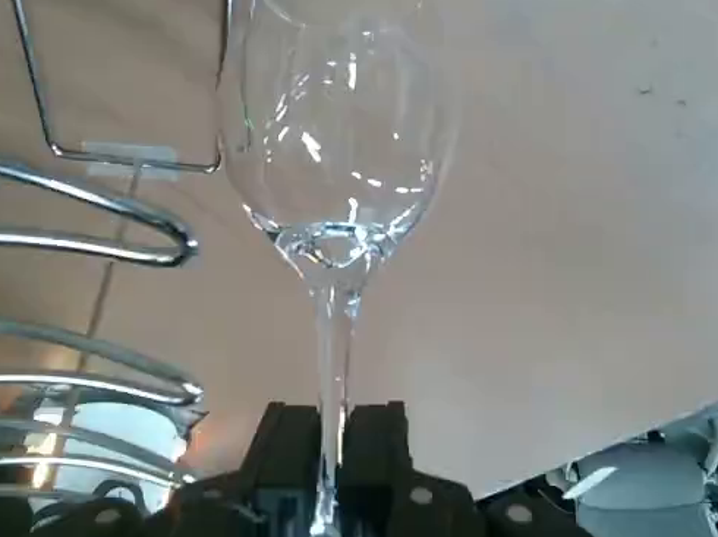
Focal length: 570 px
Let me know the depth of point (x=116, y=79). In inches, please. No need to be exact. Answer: 14 in or so.
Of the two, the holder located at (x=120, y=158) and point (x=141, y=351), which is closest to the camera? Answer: The holder located at (x=120, y=158) is nearer the lens.
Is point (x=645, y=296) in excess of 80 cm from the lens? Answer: nope
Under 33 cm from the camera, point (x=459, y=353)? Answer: nope
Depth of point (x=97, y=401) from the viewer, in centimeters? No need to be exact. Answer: Depth: 66 cm.
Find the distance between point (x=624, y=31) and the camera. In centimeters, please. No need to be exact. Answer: Estimated at 36 cm.
